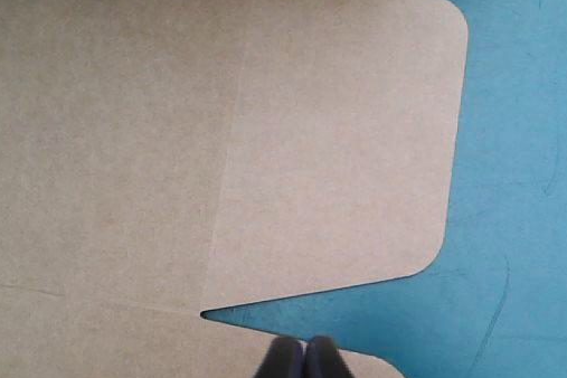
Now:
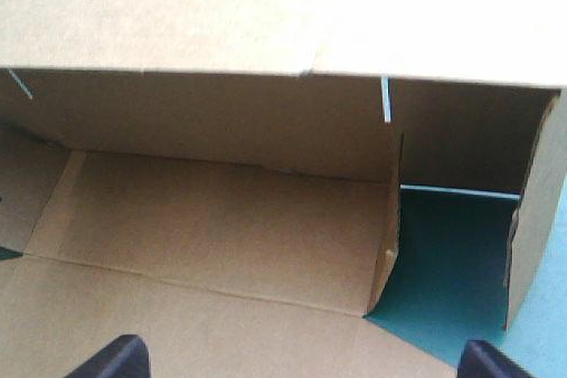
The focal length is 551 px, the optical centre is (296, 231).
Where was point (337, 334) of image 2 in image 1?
[303, 8]
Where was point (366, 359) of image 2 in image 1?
[339, 42]
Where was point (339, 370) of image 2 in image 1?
[301, 55]
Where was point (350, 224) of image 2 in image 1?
out of view
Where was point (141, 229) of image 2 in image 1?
out of view
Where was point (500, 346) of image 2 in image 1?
[524, 31]
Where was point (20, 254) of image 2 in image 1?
out of view
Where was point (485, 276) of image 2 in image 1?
out of view
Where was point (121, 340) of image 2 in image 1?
on the gripper
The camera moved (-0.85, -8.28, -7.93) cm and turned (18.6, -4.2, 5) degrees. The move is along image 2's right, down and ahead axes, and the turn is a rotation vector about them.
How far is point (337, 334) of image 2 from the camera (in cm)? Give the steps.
Same point in image 1: (303, 8)
Lens distortion: small
With the camera's turn undone = (303, 8) rotated by (-18.6, 4.2, -5) degrees = (331, 196)
Disparity in y = 196 - 334 = -138 px
Pixels from centre = 196 - 231 = -35 px
Depth = (focal length * move down - pixels from centre * move ahead) / disparity = (551 * (-8.28) - (-35) * (-7.93)) / (-138) = (-4562.28 - 277.55) / (-138) = -4839.83 / (-138) = 35.1 cm
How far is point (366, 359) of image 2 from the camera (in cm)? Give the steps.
Same point in image 1: (339, 42)
Lens distortion: small
With the camera's turn undone = (339, 42) rotated by (-18.6, 4.2, -5) degrees = (368, 222)
Disparity in y = 222 - 359 = -137 px
Pixels from centre = 222 - 231 = -9 px
Depth = (focal length * move down - pixels from centre * move ahead) / disparity = (551 * (-8.28) - (-9) * (-7.93)) / (-137) = (-4562.28 - 71.37) / (-137) = -4633.65 / (-137) = 33.8 cm
